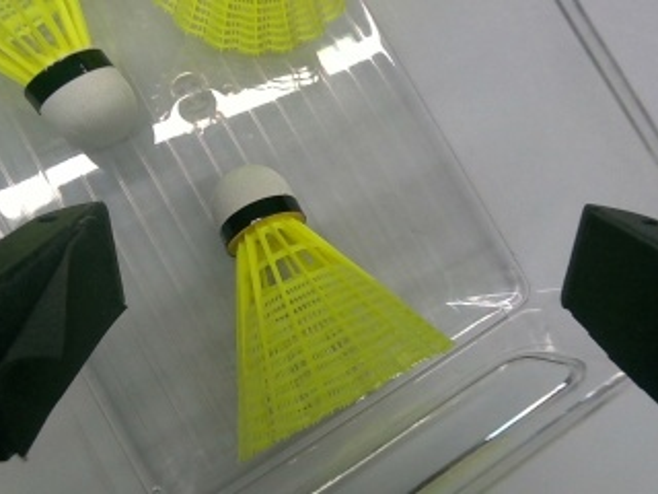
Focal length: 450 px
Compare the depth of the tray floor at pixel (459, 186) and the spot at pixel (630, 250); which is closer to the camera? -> Closer: the spot at pixel (630, 250)
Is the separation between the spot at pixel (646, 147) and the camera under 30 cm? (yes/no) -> Yes.
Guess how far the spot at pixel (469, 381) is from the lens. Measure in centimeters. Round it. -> Somewhere near 17 cm.
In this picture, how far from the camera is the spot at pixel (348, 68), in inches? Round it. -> Somewhere near 7 in.
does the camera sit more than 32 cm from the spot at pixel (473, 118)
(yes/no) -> No.
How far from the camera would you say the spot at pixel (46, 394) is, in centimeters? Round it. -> I'd estimate 7 cm.
